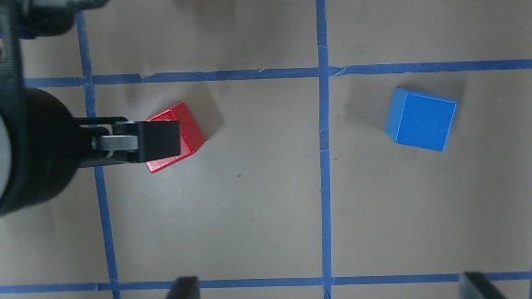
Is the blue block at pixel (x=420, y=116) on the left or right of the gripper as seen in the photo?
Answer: Right for the blue block at pixel (x=420, y=116).
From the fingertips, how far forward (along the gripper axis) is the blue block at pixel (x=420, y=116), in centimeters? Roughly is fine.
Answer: That'd be 24cm.
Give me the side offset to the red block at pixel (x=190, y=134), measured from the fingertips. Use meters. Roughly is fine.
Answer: 0.12m left, more or less.
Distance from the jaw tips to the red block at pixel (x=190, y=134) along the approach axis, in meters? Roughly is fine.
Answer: Approx. 0.26m.
